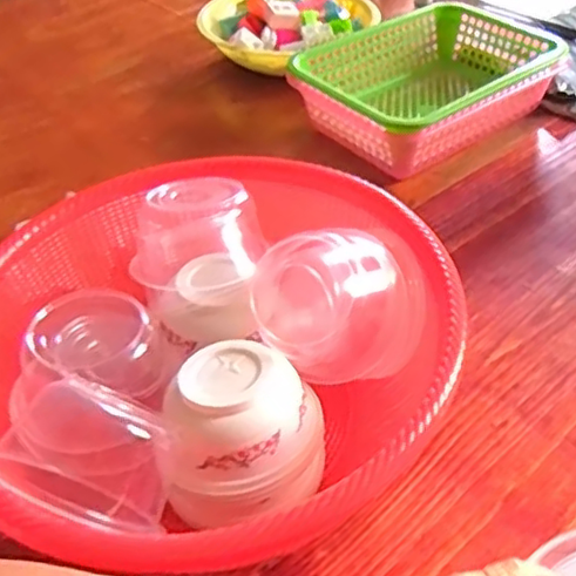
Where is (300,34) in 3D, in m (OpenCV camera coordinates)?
(0.017, -0.350, 0.967)

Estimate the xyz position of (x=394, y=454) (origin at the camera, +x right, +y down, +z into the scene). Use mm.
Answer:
(60, 93, 411)

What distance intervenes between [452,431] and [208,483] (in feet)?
0.64

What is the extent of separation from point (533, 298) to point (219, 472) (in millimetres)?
337

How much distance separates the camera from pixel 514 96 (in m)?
0.82

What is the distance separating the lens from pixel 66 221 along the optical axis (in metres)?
0.60

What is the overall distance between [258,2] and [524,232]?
1.803ft

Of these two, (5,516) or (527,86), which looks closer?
(5,516)

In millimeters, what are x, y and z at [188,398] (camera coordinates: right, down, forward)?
(-63, 70, 479)

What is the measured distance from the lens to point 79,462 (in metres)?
0.50

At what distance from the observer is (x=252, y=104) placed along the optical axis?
0.96m

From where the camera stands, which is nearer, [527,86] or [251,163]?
[251,163]

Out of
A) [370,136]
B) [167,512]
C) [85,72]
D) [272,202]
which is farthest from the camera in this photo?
[85,72]

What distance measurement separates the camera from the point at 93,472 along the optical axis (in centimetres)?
50.5

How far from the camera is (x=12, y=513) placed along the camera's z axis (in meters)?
0.41

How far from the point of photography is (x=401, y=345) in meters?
0.54

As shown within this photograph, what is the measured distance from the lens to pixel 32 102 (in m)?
1.00

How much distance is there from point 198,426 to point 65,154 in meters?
0.53

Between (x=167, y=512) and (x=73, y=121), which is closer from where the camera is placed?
(x=167, y=512)

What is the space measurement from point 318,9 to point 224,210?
57.1cm

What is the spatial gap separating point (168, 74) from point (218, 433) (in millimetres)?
709

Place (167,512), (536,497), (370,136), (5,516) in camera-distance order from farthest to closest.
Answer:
1. (370,136)
2. (536,497)
3. (167,512)
4. (5,516)

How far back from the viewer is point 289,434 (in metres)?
0.48
